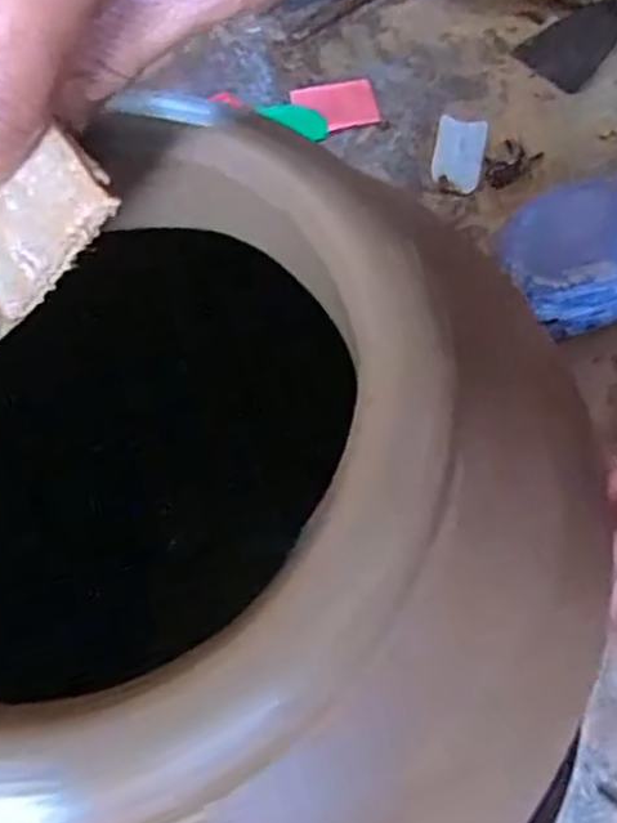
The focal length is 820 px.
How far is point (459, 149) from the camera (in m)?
0.68
